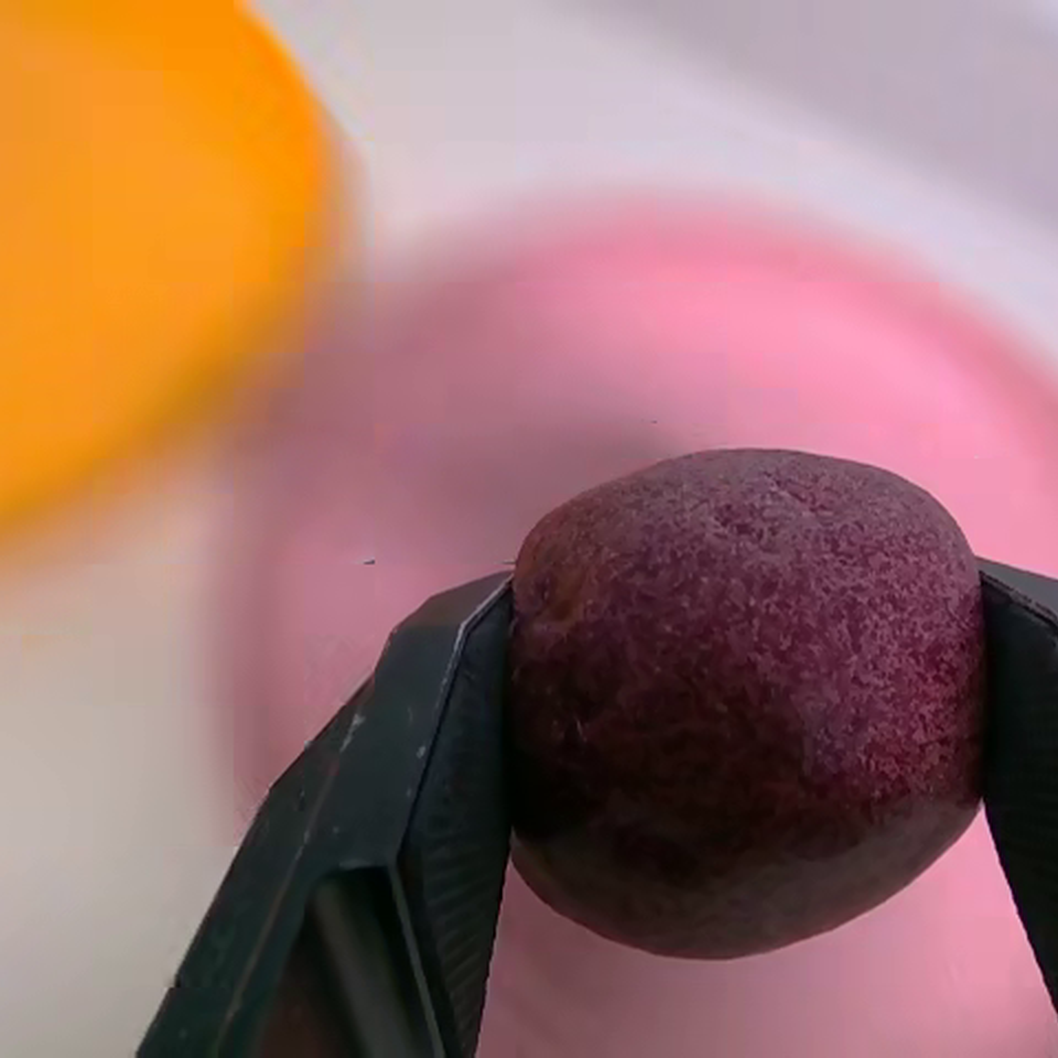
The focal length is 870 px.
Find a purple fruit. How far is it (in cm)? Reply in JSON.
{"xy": [748, 644], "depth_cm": 7.4}
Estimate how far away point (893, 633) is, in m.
0.078
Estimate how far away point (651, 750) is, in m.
0.074
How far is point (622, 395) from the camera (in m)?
0.195
